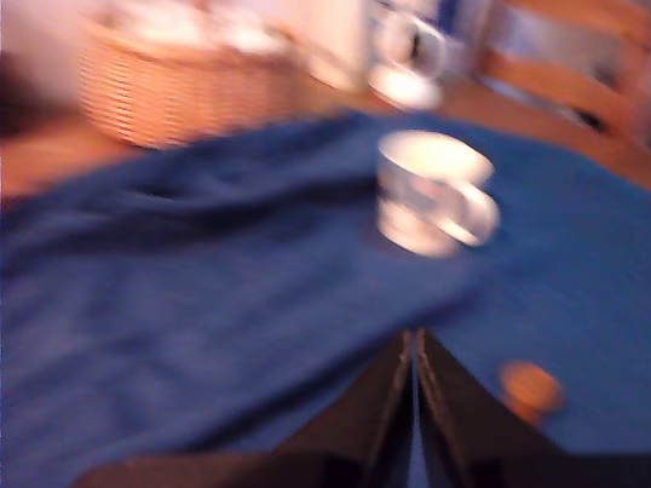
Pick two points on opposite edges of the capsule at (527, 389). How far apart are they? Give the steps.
True span: about 4.1 cm
Opposite edges: (502, 370), (554, 410)
Span in the image = sqrt((554 - 502)^2 + (410 - 370)^2) = 66 px
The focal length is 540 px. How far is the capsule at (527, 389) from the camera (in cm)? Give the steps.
Depth = focal length * true span / span in the image = 540 * 4.1 / 66 = 33.5 cm
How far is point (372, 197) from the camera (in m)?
0.53
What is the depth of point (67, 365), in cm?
32.3
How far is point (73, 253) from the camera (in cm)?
40.4
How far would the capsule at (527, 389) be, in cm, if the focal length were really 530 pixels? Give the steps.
Depth = focal length * true span / span in the image = 530 * 4.1 / 66 = 32.9 cm
